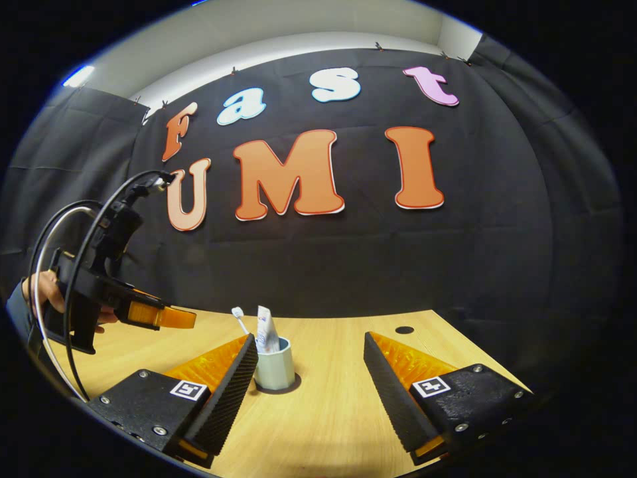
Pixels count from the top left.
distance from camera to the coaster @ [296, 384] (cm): 30
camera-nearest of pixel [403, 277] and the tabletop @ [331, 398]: tabletop @ [331, 398]
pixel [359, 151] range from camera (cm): 58
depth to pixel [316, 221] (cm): 63
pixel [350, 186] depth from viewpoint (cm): 59
